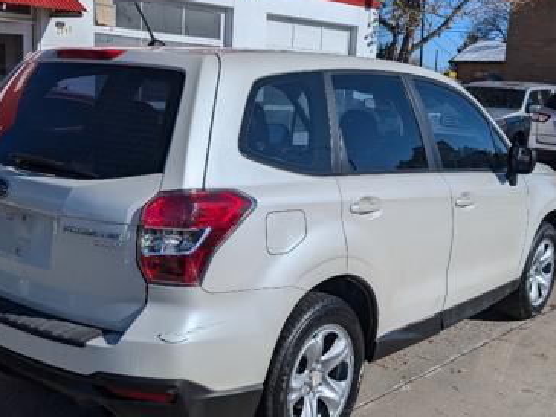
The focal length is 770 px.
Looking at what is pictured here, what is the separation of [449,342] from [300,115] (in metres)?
2.42

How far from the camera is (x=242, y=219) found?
2.93m

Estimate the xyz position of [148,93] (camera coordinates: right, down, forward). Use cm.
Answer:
(-52, -46, 312)

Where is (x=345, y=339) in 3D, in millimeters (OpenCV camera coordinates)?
(311, 603, 3556)

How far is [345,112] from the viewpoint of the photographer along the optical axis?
3.72 meters

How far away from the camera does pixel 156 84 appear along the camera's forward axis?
10.3ft

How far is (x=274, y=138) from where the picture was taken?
10.7 feet

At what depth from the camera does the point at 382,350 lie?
3.87 meters

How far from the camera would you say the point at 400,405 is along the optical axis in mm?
4172

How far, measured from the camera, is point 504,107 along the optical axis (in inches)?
556

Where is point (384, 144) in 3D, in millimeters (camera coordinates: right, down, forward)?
(531, -321, 3924)

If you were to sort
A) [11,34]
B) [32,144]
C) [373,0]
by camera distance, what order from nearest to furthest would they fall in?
[32,144] < [11,34] < [373,0]

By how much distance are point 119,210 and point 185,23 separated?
40.5 feet

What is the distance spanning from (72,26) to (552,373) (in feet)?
33.9

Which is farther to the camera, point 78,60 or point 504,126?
point 504,126

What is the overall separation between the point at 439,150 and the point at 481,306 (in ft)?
3.67

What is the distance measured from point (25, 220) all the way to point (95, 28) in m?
10.7

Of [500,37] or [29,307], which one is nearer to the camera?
[29,307]

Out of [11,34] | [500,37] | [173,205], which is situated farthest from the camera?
[500,37]

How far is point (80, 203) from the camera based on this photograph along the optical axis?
293 centimetres

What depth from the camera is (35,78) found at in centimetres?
362

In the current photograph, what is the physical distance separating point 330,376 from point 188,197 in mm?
1219

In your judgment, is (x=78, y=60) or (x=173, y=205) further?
(x=78, y=60)
